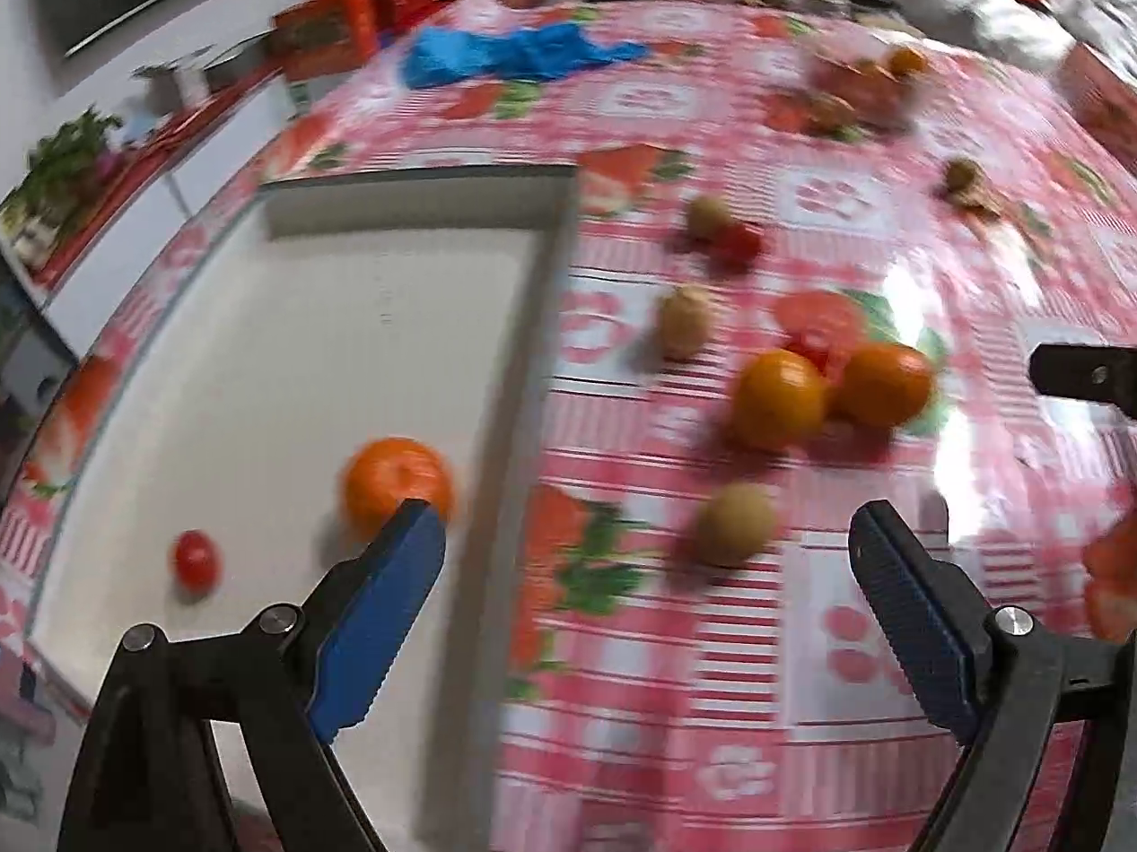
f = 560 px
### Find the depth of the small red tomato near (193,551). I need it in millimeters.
141

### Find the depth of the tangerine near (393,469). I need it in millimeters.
154

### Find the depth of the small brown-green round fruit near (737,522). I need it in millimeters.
161

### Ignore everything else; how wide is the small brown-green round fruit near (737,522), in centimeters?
3.0

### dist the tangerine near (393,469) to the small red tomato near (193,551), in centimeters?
9.5

